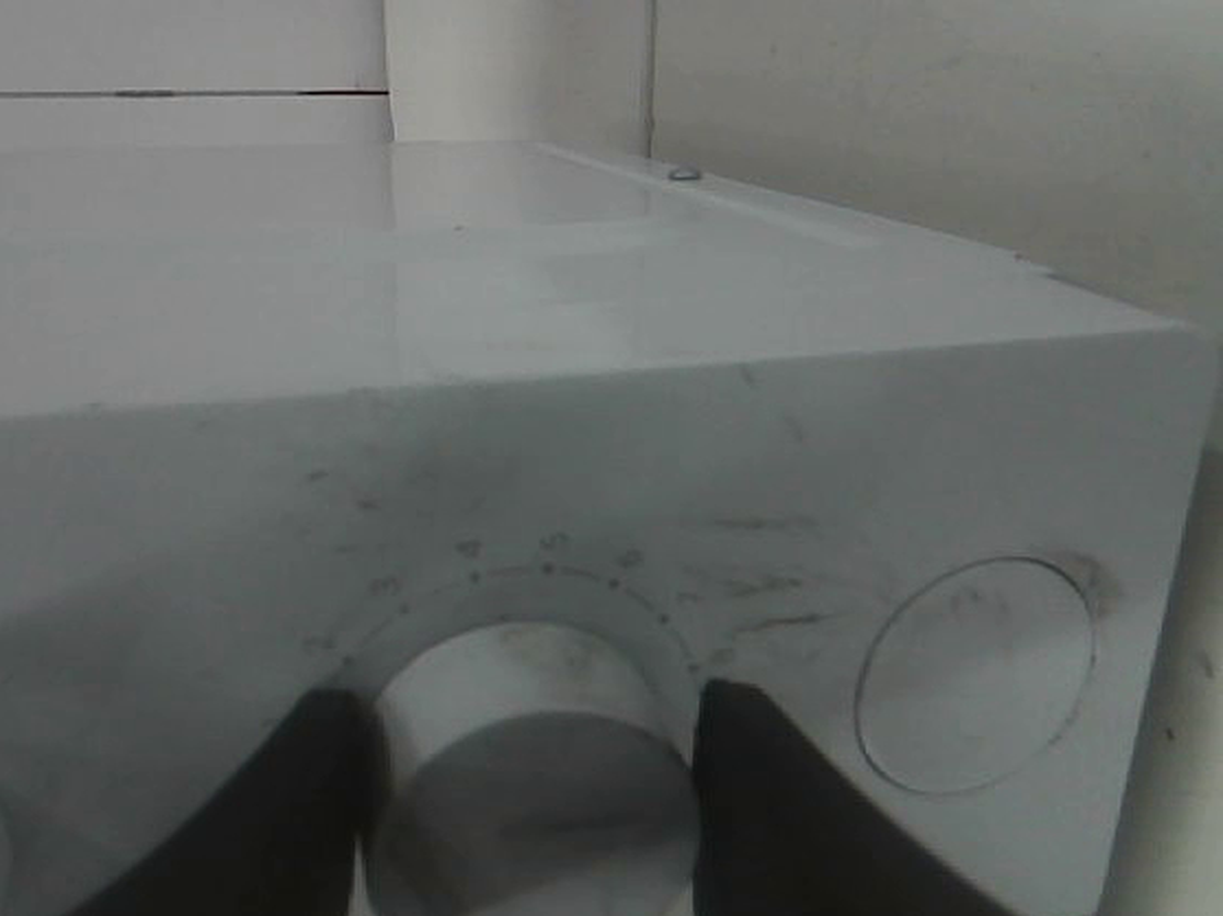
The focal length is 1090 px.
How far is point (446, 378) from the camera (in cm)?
11.6
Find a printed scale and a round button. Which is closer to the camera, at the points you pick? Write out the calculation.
Printed scale: pixel (544, 551), depth: about 12.3 cm
Round button: pixel (976, 673), depth: about 14.5 cm
Compare the depths: 12.3 < 14.5
Closer: printed scale
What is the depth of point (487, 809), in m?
0.110
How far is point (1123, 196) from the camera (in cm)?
17.4
